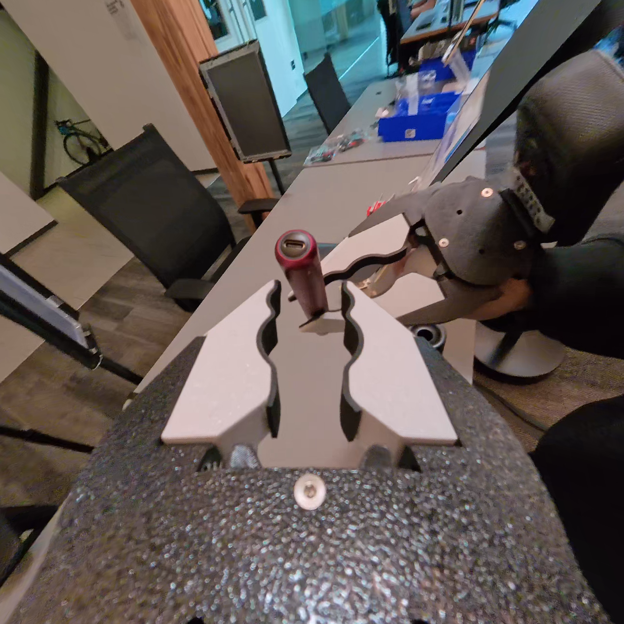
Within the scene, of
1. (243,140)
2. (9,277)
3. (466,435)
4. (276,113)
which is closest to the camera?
(466,435)

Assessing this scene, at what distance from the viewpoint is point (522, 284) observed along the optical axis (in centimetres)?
19.2

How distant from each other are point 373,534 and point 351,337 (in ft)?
0.217

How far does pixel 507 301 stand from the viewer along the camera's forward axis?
195 millimetres

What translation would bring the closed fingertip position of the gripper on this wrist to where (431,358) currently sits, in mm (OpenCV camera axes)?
(40, 30, -66)

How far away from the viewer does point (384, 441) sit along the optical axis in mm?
66

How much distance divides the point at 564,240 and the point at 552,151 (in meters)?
0.095

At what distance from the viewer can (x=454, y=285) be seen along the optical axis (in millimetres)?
168

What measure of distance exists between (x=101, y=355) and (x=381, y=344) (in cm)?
63.0

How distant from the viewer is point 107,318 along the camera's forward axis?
7.295 ft

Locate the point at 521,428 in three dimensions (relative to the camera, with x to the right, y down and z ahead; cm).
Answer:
(81.6, 45.6, 102.2)

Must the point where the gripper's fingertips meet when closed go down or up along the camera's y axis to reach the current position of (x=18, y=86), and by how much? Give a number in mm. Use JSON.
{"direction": "up", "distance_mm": 4118}

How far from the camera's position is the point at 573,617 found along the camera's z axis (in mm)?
39

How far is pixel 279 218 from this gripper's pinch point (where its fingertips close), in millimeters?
962

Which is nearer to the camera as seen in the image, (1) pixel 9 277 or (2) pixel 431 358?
(2) pixel 431 358

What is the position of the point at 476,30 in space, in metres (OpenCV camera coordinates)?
(1.491, -2.556, 2.376)

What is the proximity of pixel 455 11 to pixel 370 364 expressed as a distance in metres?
3.298

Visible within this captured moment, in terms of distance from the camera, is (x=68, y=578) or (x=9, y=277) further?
(x=9, y=277)

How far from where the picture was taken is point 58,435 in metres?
1.589

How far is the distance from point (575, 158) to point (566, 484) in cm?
35.4

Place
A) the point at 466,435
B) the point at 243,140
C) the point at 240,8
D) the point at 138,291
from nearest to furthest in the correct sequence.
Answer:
the point at 466,435 < the point at 243,140 < the point at 138,291 < the point at 240,8

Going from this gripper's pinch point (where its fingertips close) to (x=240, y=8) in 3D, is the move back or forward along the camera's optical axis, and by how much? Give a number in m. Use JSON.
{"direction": "forward", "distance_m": 3.404}

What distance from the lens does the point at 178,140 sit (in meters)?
3.632

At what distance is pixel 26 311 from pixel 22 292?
0.445ft

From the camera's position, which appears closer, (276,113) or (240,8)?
(276,113)

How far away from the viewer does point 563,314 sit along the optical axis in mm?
202

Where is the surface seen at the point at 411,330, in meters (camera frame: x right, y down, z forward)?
(0.148, 0.027, 0.389)
